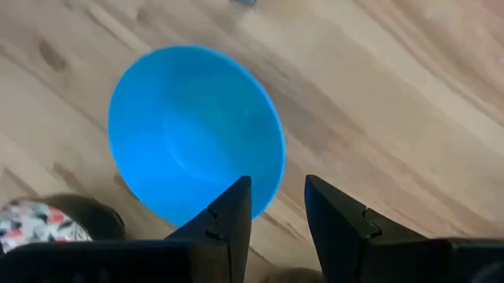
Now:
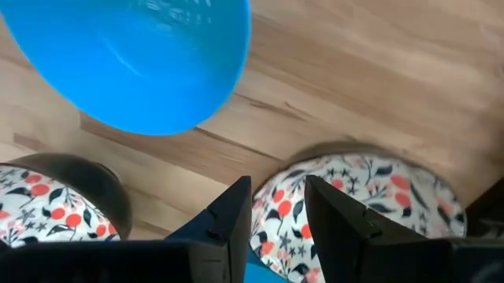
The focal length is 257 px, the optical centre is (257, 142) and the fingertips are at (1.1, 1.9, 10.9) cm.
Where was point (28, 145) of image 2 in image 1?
[63, 175]
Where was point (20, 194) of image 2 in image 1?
[39, 218]
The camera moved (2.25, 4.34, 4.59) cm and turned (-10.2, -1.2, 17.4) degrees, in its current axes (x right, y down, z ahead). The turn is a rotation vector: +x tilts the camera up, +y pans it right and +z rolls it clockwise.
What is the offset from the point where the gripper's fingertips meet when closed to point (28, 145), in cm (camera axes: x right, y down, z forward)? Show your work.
In image 1: (63, 175)
Lens distortion: small
Without the rotation = (63, 175) rotated by (10.2, 1.2, -17.4) degrees = (87, 183)
Parallax in x = 87 - 28 = 59 px
Pixels from centre = 87 - 257 = -170 px
Depth = (focal length · move right - pixels from centre · move ahead) / parallax = (257 · 2.25 - (-170) · 4.59) / 59 = (578.25 - (-780.3)) / 59 = 1358.55 / 59 = 23.0 cm
Right of the camera ≈ -20.8 cm
Down from the camera ≈ 0.2 cm
From the fingertips = (right, down, depth) - fingertips = (-20.8, 0.2, 23.0) - (1.1, 1.9, 10.9) = (-21.9, -1.7, 12.1) cm
Would closing now pinch that exact spot? no
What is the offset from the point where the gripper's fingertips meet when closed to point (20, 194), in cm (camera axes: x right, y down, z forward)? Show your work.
In image 1: (39, 218)
Lens distortion: small
Without the rotation = (39, 218) rotated by (10.2, 1.2, -17.4) degrees = (83, 226)
Parallax in x = 83 - 20 = 63 px
Pixels from centre = 83 - 257 = -174 px
Depth = (focal length · move right - pixels from centre · move ahead) / parallax = (257 · 2.25 - (-174) · 4.59) / 63 = (578.25 - (-798.66)) / 63 = 1376.91 / 63 = 21.9 cm
Right of the camera ≈ -20.6 cm
Down from the camera ≈ 4.5 cm
From the fingertips = (right, down, depth) - fingertips = (-20.6, 4.5, 21.9) - (1.1, 1.9, 10.9) = (-21.7, 2.6, 11.0) cm
Would closing now pinch that exact spot? no
